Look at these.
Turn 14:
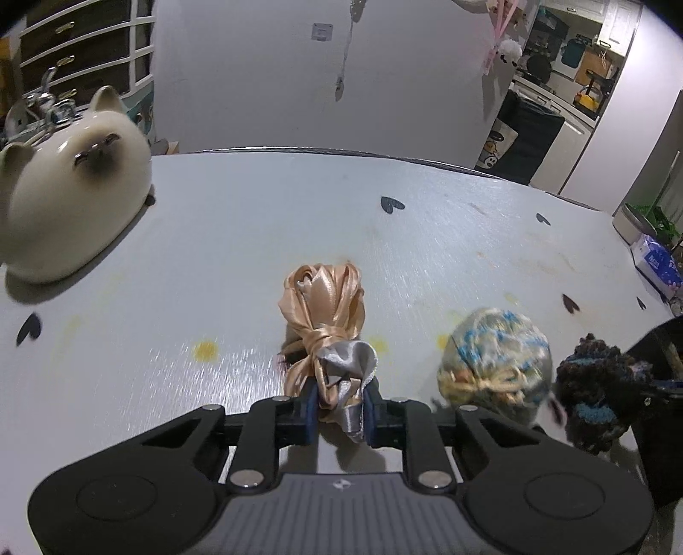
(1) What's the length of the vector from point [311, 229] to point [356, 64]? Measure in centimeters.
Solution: 80 cm
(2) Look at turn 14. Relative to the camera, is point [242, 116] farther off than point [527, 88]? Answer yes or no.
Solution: No
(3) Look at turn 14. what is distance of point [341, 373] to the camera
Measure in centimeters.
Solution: 14 cm
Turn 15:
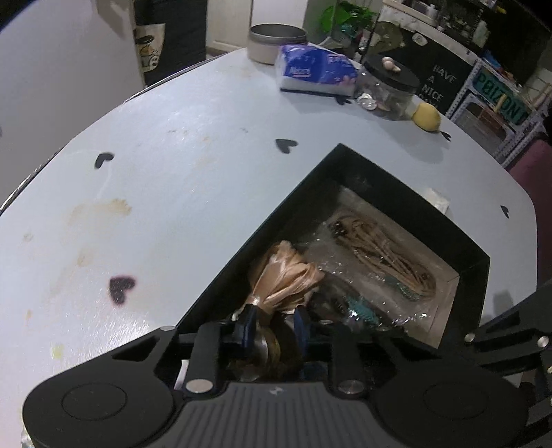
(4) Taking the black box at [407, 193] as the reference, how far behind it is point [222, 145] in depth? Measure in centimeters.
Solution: 8 cm
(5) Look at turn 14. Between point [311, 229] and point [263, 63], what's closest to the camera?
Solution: Point [311, 229]
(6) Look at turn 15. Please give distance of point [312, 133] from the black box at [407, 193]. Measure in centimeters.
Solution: 16 cm
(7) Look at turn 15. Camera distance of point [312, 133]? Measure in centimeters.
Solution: 30 cm
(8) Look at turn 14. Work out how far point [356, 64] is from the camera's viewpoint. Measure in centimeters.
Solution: 72 cm
